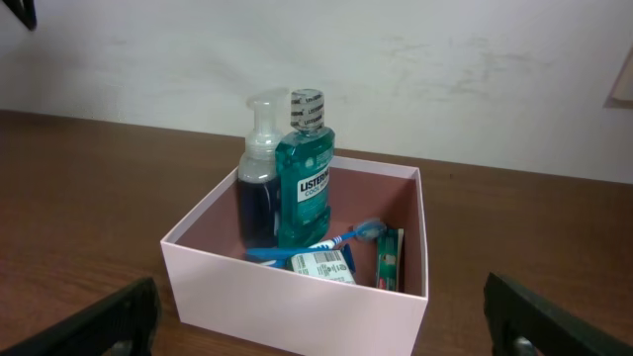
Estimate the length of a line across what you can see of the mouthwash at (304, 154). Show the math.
Physical size ≈ 16.5 cm
Edges: (299, 246), (308, 89)
Size in pixels = √((308 - 299)² + (246 - 89)²) = 157 px
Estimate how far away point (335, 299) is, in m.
0.215
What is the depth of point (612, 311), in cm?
31.1
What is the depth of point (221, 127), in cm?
67.4
